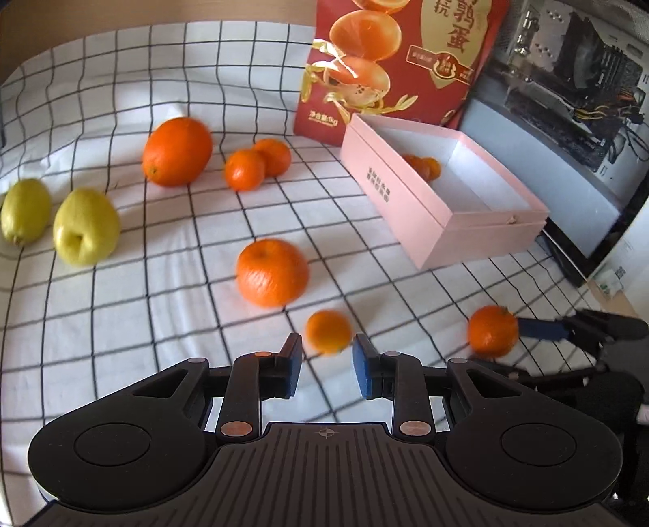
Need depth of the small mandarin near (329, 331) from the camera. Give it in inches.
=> 7.3 in
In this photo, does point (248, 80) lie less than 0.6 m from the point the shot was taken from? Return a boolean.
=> True
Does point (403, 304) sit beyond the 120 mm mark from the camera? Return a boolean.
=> True
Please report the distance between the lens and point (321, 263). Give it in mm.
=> 251 mm
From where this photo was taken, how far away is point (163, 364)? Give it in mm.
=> 166 mm
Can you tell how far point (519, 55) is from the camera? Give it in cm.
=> 37.1 cm
